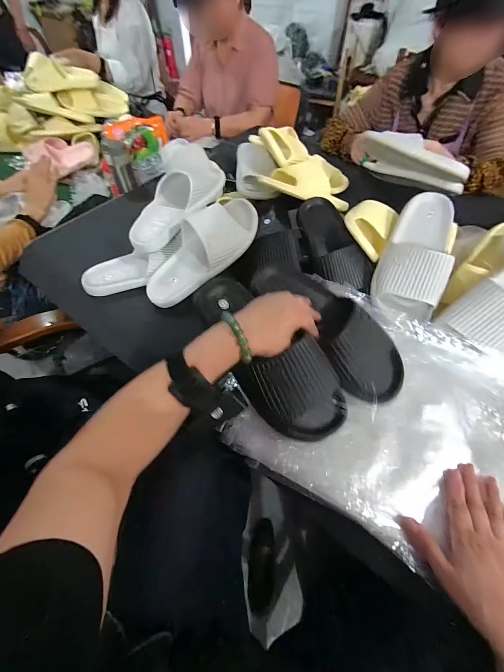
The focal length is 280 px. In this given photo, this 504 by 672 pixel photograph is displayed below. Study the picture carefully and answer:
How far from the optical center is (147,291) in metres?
0.549

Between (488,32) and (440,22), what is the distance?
11.6 cm

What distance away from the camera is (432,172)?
68.5cm

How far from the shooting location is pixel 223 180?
61.5 centimetres

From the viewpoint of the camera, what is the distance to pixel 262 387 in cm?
34.3

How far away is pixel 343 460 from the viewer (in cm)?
37.6

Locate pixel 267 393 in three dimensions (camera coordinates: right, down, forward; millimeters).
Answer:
(19, 72, 343)

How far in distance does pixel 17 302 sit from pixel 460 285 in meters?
1.166

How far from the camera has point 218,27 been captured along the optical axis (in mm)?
1063

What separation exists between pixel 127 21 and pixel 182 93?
1.321 ft

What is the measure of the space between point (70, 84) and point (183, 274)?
1.131 meters

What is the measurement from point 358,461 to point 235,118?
131.6cm

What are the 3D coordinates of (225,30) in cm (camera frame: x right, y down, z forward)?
(-10.3, -117.3, 105.9)

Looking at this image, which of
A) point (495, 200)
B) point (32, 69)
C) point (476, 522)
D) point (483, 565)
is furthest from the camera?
point (32, 69)

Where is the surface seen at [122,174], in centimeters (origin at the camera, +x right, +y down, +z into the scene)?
(-37.9, -47.3, 80.4)

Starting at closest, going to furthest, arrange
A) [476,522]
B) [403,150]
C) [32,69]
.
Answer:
[476,522] < [403,150] < [32,69]

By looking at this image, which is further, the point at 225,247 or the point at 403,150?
the point at 403,150

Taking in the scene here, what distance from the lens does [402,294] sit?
1.583ft

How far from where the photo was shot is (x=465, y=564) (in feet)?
0.989

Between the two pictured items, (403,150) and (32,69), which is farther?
(32,69)

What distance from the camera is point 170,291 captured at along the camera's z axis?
54.5 centimetres

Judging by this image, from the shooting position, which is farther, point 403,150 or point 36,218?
point 36,218

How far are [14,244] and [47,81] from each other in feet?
2.486
